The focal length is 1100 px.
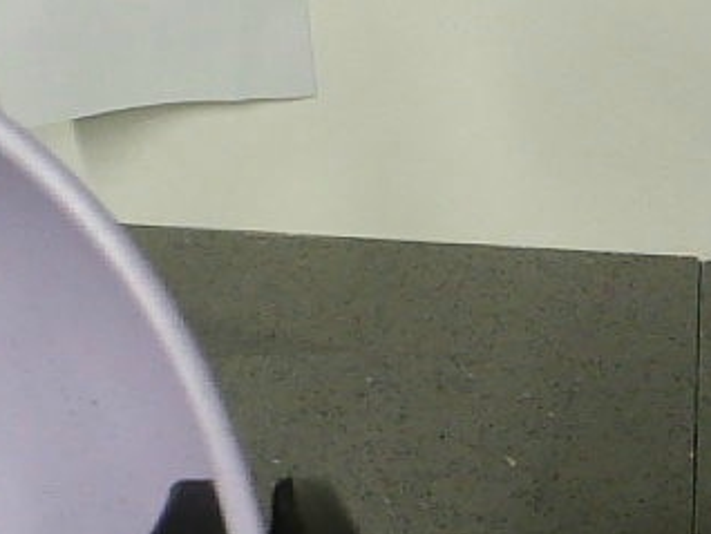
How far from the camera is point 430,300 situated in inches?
29.04

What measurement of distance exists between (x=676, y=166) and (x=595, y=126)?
0.183 feet

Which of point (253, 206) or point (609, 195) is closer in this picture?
point (609, 195)

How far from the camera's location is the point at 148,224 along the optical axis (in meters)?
0.848

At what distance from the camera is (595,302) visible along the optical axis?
0.721 meters

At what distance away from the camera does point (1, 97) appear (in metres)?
0.726

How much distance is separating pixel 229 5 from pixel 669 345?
0.344 m

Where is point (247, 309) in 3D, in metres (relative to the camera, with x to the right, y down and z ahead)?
(-0.074, 0.029, 0.751)

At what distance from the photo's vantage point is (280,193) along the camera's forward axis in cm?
79.9

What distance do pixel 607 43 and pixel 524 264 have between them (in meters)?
0.161

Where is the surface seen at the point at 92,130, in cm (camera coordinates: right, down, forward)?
(-19.5, -10.1, 80.6)

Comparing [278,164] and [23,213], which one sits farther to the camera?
[278,164]

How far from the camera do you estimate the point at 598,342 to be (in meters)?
0.690

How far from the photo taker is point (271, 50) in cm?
72.3

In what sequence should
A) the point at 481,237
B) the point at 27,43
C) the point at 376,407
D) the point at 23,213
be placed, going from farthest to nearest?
the point at 481,237
the point at 27,43
the point at 376,407
the point at 23,213

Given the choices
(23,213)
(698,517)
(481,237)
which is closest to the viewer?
(23,213)

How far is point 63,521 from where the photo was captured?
152mm

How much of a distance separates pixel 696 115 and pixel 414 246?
20.6 centimetres

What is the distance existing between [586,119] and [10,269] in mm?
600

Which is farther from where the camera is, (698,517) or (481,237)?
(481,237)

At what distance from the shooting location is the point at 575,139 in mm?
716

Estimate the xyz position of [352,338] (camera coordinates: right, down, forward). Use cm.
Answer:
(-0.2, 4.7, 71.5)

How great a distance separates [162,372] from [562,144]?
611 mm
